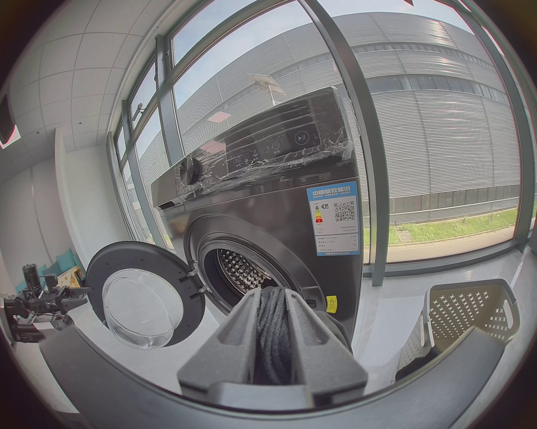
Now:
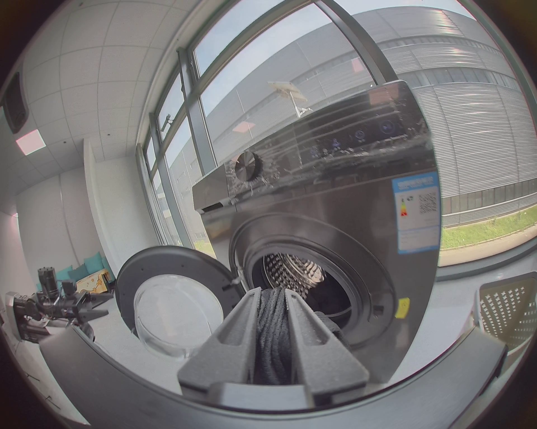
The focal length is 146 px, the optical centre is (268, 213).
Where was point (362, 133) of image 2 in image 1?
[277, 144]
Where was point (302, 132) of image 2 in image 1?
[230, 142]
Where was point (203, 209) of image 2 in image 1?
[159, 207]
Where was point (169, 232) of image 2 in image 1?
[139, 224]
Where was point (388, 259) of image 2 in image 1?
[309, 260]
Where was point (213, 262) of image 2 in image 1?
[170, 256]
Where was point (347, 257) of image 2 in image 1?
[275, 256]
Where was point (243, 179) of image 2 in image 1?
[185, 182]
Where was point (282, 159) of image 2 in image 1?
[215, 166]
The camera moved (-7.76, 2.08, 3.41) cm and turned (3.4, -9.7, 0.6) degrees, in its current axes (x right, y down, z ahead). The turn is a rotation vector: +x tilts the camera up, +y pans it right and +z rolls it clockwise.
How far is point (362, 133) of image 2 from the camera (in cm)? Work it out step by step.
In image 1: (277, 144)
Lens distortion: too large to triangulate
Depth: about 15.6 cm
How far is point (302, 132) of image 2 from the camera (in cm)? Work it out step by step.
In image 1: (230, 142)
Lens distortion: too large to triangulate
Depth: about 20.7 cm
